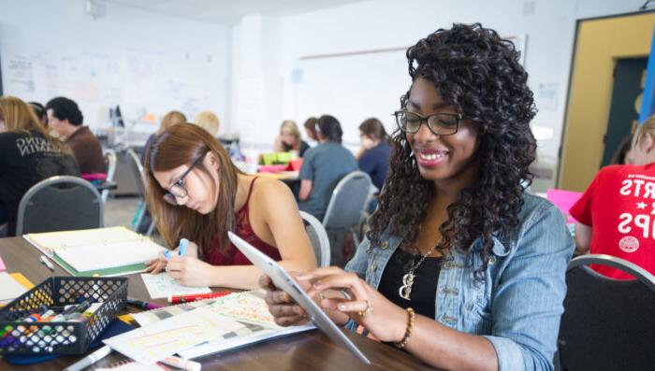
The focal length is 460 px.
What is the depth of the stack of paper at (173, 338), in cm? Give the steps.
Edges: (104, 342), (242, 325)
Real size ≈ 26.0 cm
Size in pixels = √((242 − 104)² + (342 − 325)²) = 139 px
Depth = focal length × real size / size in pixels = 460 × 26.0 / 139 = 86.0 cm
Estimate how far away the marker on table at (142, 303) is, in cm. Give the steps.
Edges: (126, 299), (161, 307)
Real size ≈ 8.3 cm
Size in pixels = √((161 − 126)² + (307 − 299)²) = 36 px
Depth = focal length × real size / size in pixels = 460 × 8.3 / 36 = 106.1 cm
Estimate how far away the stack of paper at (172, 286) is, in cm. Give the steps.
Edges: (146, 290), (210, 288)
Real size ≈ 16.5 cm
Size in pixels = √((210 − 146)² + (290 − 288)²) = 64 px
Depth = focal length × real size / size in pixels = 460 × 16.5 / 64 = 118.6 cm
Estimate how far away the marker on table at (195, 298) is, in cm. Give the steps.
Edges: (167, 300), (229, 294)
Real size ≈ 15.0 cm
Size in pixels = √((229 − 167)² + (300 − 294)²) = 62 px
Depth = focal length × real size / size in pixels = 460 × 15.0 / 62 = 111.3 cm
